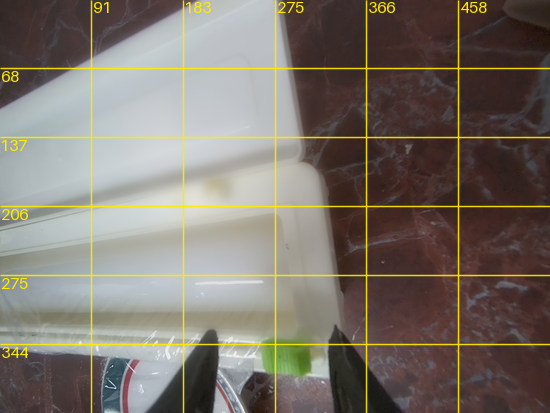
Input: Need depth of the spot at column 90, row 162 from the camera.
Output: The depth is 0.129 m.
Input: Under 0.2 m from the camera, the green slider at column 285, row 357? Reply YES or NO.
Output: YES
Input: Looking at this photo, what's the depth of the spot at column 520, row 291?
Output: Around 0.142 m.
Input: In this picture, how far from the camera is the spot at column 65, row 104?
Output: Looks like 0.123 m.
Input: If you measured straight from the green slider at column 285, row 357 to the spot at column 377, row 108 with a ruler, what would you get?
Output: Straight line: 0.158 m.
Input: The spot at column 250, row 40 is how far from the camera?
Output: About 0.096 m.
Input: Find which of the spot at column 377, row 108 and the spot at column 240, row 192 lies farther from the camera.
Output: The spot at column 377, row 108.
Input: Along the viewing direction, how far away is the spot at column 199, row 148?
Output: 0.108 m from the camera.
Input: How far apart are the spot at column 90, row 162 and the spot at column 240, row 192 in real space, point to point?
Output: Estimated: 0.092 m.
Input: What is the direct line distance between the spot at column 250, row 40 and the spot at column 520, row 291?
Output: Close to 0.200 m.
